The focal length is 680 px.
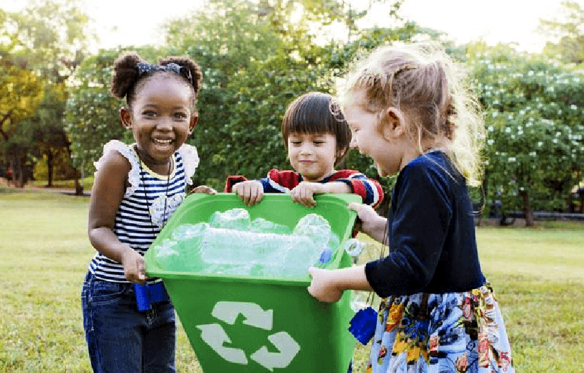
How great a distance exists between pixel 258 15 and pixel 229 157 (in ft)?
38.8

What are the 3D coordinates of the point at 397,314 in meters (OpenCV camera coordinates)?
(0.30, 0.37, 1.93)

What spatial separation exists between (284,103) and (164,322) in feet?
41.3

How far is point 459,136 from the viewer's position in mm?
1931

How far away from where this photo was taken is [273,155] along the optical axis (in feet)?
50.4

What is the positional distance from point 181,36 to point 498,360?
26237 mm

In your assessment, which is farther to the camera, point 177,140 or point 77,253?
point 77,253

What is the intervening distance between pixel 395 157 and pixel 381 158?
0.13ft

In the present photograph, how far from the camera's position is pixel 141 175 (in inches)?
90.7

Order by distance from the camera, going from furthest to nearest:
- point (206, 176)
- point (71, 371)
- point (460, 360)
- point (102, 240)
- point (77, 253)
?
point (206, 176) > point (77, 253) > point (71, 371) > point (102, 240) > point (460, 360)

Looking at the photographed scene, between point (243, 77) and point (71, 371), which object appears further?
point (243, 77)

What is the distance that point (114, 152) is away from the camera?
7.46 feet

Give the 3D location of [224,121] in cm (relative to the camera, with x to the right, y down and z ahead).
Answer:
(-185, -178, 1862)

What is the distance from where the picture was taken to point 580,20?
29188mm

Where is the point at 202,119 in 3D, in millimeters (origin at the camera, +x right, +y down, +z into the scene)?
(-2465, -1837, 18672)

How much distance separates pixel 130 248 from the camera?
2.17m

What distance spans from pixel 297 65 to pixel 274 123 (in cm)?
138

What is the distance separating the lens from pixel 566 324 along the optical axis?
4.78m

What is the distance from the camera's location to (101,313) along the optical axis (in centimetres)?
226

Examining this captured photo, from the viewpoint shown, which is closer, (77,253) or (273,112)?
(77,253)

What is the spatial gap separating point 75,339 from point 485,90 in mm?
14449

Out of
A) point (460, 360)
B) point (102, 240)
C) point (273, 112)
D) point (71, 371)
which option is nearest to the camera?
point (460, 360)

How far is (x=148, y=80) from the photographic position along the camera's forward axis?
2342mm
